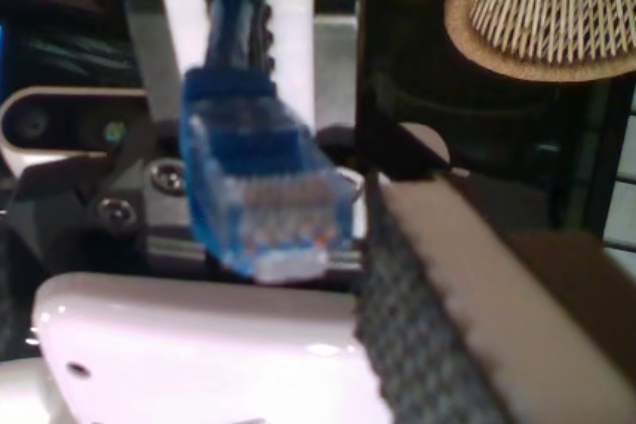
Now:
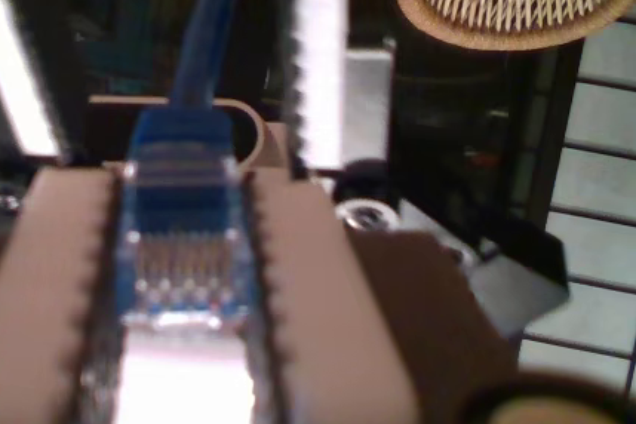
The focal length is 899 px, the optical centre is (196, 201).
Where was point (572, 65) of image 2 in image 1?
[625, 100]
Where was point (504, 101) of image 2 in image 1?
[554, 135]
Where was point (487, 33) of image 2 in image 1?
[538, 64]
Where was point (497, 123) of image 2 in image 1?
[546, 157]
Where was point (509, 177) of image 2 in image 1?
[559, 211]
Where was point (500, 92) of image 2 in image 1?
[550, 125]
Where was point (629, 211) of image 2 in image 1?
out of view
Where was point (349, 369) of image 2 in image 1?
moved
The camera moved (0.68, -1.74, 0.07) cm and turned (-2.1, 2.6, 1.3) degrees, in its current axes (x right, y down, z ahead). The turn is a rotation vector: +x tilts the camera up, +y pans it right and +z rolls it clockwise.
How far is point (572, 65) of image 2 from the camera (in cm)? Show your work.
Match in image 1: (625, 100)
Lens distortion: small
Without the rotation = (625, 100) rotated by (2.1, -2.6, -1.3) degrees = (575, 60)
Disparity in y = 60 - 65 = -5 px, too small to triangulate
Depth ≈ 215.4 cm
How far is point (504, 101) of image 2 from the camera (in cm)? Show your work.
Match in image 1: (554, 135)
Lens distortion: small
Without the rotation = (554, 135) rotated by (2.1, -2.6, -1.3) degrees = (507, 96)
Disparity in y = 96 - 101 = -5 px, too small to triangulate
Depth ≈ 237.9 cm
